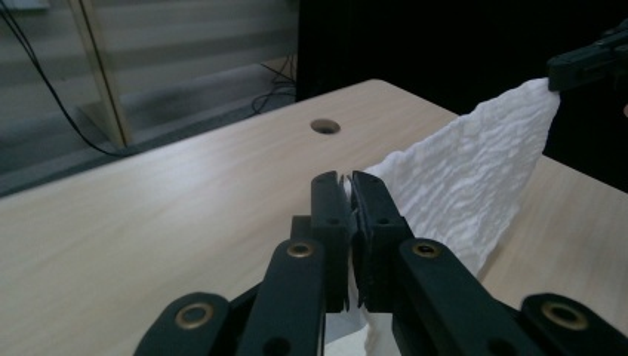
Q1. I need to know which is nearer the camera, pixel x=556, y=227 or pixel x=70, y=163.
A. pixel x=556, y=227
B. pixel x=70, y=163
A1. A

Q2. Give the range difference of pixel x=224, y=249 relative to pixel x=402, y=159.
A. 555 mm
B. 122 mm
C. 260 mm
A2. B

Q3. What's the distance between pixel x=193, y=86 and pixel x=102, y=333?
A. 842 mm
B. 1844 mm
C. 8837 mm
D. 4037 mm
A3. B

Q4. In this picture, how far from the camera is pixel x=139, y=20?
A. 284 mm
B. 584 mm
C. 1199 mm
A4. C

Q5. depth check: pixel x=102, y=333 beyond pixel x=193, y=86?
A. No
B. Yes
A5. A

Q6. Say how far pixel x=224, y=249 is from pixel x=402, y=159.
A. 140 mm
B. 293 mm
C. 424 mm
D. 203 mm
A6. D

